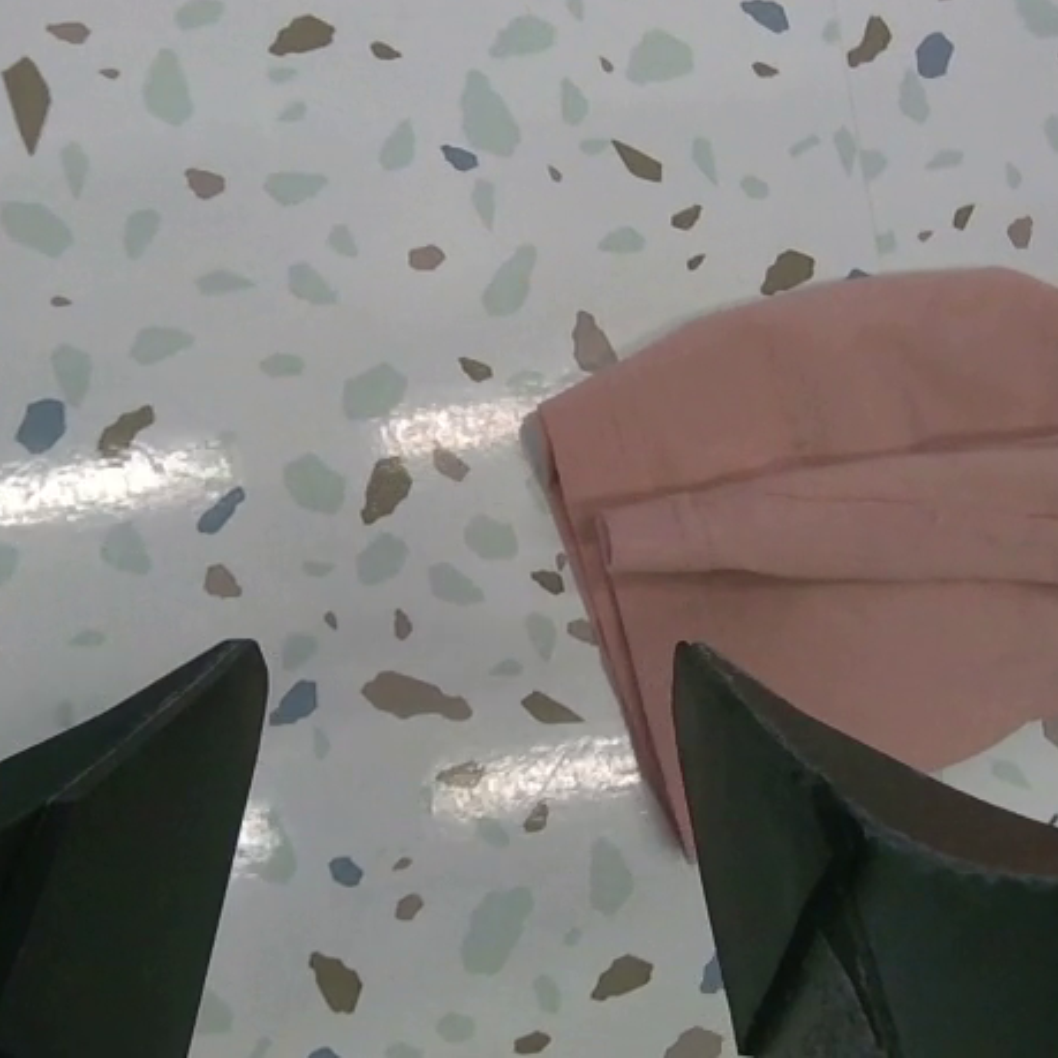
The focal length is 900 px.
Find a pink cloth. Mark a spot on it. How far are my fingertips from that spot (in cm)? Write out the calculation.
Where the fingertips would meet: at (465, 661), depth ≈ 14.8 cm
Pink cloth: at (939, 499), depth ≈ 24.8 cm
Ahead = object depth − fingertip depth = 24.8 − 14.8 = 10.0 cm
Right of the fingertips ≈ 12.6 cm
Down from the fingertips ≈ -2.8 cm
Straight-line distance = √(ahead² + right² + down²) = √(10.0² + 12.6² + (-2.8)²) = 16.3 cm
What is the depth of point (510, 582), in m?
0.260
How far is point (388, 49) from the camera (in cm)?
26.2
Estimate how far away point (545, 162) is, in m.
0.267
